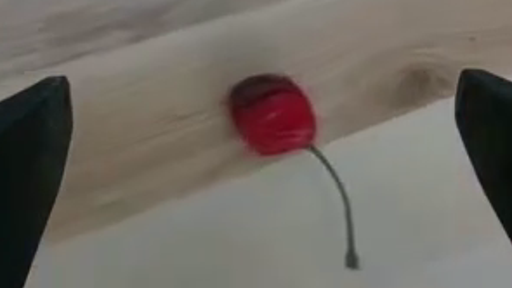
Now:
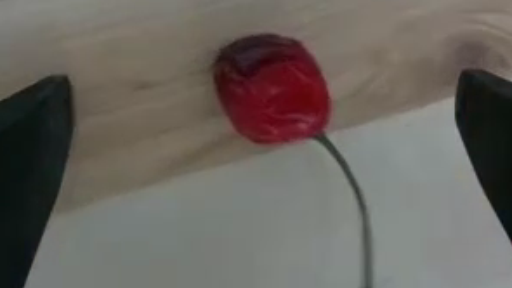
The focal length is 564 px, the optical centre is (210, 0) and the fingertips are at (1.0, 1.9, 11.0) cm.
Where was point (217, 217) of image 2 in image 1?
[237, 215]
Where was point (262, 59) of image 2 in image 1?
[264, 91]
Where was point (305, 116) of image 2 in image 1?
[298, 132]
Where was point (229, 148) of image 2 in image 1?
[242, 162]
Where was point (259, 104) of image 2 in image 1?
[264, 125]
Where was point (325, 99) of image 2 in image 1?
[312, 118]
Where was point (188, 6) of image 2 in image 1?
[207, 56]
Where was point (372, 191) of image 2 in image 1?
[351, 185]
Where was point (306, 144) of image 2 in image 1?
[300, 154]
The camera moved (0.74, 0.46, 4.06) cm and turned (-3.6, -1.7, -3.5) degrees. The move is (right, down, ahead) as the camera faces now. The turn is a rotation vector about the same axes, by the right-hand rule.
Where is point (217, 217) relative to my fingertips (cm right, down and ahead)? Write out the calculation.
Match in image 1: (237, 215)
Lens distortion: small
With the camera's turn undone = (237, 215) rotated by (3.6, 1.7, 3.5) degrees = (241, 177)
Parallax in y = 177 − 217 = -40 px
Pixels from centre = 177 − 0 = 177 px
Depth = (focal length × move down − pixels from centre × move ahead) / parallax = (564 × 0.46 − 177 × 4.06) / (-40) = (259.44 − 718.62) / (-40) = -459.18 / (-40) = 11.5 cm
Right of the camera = (x − centre x) × depth / focal length = (217 − 210) × 11.5 / 564 = 0.1 cm
Down from the camera = (y − centre y) × depth / focal length = (217 − 0) × 11.5 / 564 = 4.4 cm
Offset = (right, down, depth) − fingertips = (0.1, 4.4, 11.5) − (1.0, 1.9, 11.0) = (-0.9, 2.5, 0.5) cm
Would the fingertips close on that exact spot? no
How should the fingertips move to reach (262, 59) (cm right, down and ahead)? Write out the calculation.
Match in image 1: (264, 91)
Lens distortion: small
With the camera's turn undone = (264, 91) rotated by (3.6, 1.7, 3.5) degrees = (276, 59)
Parallax in x = 276 − 262 = 14 px
Pixels from centre = 276 − 210 = 66 px
Depth = (focal length × move right − pixels from centre × move ahead) / parallax = (564 × 0.74 − 66 × 4.06) / 14 = (417.36 − 267.96) / 14 = 149.4 / 14 = 10.7 cm
Right of the camera = (x − centre x) × depth / focal length = (262 − 210) × 10.7 / 564 = 1.0 cm
Down from the camera = (y − centre y) × depth / focal length = (59 − 0) × 10.7 / 564 = 1.1 cm
Offset = (right, down, depth) − fingertips = (1.0, 1.1, 10.7) − (1.0, 1.9, 11.0) = (0.0, -0.8, -0.3) cm
Would the fingertips close on that exact spot? yes
